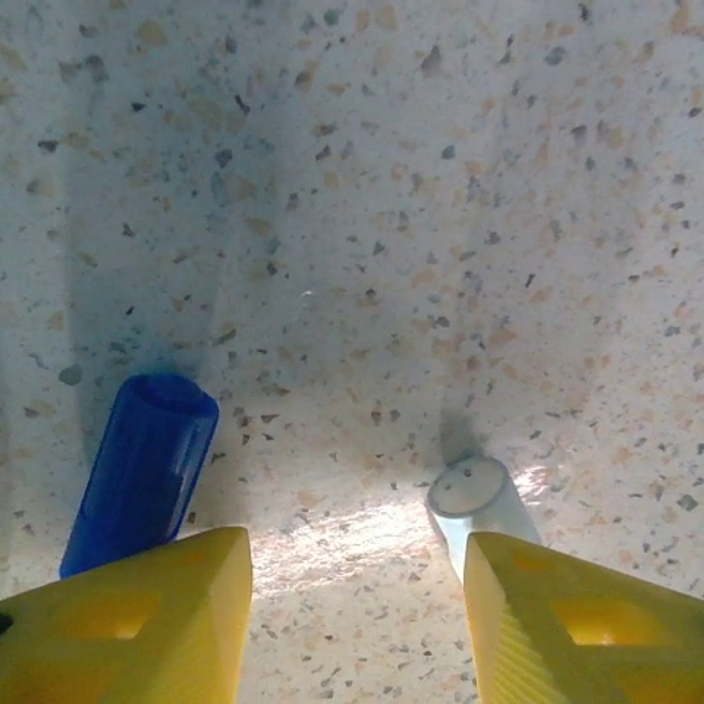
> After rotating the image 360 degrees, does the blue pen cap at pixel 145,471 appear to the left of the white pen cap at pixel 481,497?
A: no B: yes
B
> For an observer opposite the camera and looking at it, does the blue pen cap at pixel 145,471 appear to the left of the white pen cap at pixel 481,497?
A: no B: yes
A
